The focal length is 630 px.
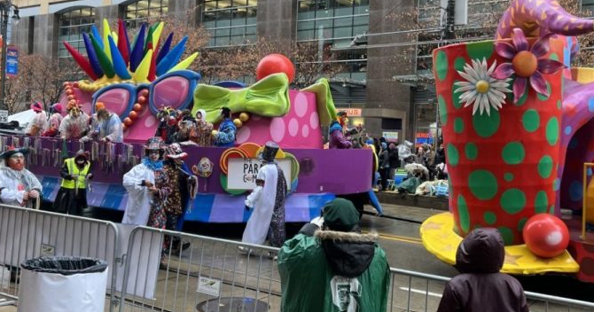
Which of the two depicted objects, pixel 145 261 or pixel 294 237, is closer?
pixel 294 237

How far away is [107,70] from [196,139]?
12.9ft

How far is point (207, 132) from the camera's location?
10610 millimetres

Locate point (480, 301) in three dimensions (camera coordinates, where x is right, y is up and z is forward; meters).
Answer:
(0.86, -0.69, 2.93)

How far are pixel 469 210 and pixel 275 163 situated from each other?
2.98 m

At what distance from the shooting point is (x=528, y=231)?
6.71m

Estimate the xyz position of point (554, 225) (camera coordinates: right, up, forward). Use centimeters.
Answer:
(276, -75, 659)

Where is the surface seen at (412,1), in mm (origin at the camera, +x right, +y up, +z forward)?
(6181, 8269, 33077)

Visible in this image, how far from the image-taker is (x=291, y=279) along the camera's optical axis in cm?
310

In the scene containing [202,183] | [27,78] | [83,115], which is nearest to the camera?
[202,183]

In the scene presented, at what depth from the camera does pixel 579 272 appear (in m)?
6.61

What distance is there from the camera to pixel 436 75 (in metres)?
7.62

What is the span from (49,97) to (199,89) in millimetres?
31682

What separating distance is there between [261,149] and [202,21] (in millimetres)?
33477

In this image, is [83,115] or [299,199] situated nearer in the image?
[299,199]

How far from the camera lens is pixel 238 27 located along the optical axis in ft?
133

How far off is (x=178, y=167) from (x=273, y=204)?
1.41 metres

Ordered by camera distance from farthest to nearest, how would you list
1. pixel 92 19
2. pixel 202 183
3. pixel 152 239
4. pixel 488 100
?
1. pixel 92 19
2. pixel 202 183
3. pixel 488 100
4. pixel 152 239

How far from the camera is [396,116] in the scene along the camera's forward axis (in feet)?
109

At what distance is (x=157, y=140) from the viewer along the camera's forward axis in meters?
8.57

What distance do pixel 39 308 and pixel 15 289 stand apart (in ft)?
10.1

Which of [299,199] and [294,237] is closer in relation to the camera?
[294,237]

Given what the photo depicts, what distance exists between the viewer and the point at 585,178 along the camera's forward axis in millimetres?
6906
